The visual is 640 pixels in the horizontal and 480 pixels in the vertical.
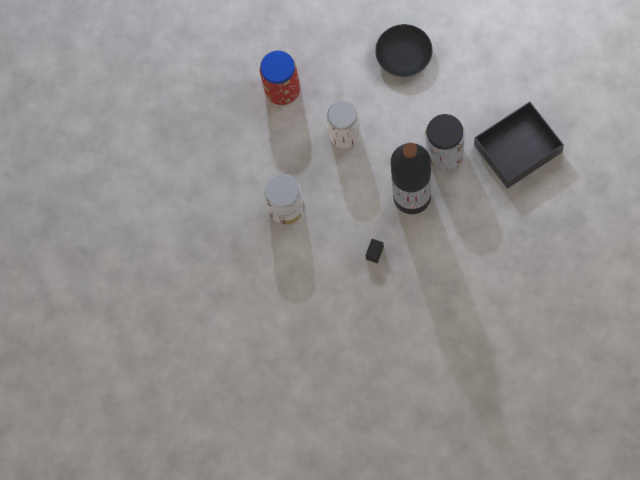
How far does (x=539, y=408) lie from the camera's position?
3794mm

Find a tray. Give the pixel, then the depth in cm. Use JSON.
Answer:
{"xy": [518, 144], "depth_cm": 398.1}

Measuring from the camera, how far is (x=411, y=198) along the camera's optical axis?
3842 mm

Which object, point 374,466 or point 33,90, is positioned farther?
point 33,90

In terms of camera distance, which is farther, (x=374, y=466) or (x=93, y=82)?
(x=93, y=82)

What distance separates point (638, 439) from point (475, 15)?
3.545 ft

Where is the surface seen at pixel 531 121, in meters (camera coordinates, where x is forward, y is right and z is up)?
(3.996, 0.494, 0.277)

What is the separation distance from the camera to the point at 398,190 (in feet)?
12.544

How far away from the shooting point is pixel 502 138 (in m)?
3.988

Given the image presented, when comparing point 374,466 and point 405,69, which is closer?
point 374,466

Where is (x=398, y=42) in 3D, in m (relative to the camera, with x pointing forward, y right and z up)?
(4.078, 0.187, 0.471)

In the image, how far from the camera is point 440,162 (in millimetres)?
3927

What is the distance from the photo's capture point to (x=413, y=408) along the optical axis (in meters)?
3.813

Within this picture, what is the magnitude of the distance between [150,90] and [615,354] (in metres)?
1.257

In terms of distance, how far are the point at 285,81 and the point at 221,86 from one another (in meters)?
0.214

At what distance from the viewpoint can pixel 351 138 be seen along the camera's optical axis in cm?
395.3

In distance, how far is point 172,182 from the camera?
4.013m

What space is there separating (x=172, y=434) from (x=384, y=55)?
102.5 cm
